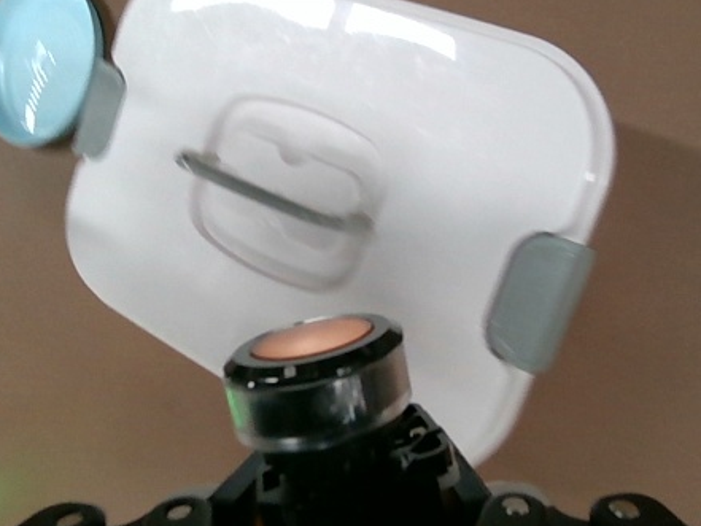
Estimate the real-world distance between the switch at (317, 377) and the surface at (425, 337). 20.1 centimeters
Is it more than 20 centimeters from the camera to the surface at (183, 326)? yes
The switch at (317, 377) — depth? 12.0 centimeters
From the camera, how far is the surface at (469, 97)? 29.9 centimeters
